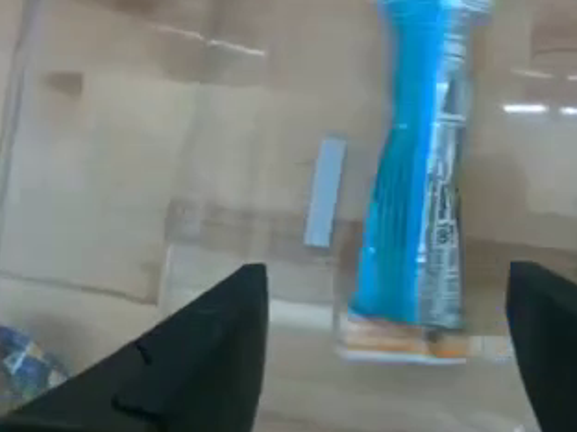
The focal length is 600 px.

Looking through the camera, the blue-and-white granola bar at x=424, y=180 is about 187 millimetres away.
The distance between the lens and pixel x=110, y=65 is 245 millimetres.
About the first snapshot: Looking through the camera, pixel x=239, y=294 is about 93 millimetres away.
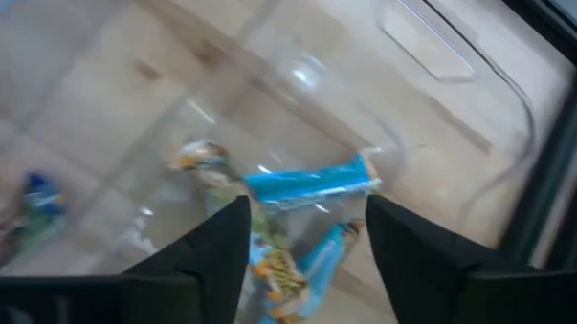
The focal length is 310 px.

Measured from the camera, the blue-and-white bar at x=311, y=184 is 225 millimetres away.
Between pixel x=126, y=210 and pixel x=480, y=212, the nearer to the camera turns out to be pixel x=126, y=210.
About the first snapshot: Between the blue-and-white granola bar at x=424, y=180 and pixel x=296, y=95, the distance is 63 millimetres.
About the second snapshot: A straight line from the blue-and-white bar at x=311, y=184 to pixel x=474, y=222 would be 170 millimetres long.
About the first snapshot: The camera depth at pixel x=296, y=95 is 222 millimetres.
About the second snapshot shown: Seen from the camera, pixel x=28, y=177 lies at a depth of 198 millimetres.
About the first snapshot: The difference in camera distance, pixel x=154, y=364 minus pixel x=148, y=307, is -173 millimetres.
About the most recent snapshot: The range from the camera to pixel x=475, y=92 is 300 millimetres.
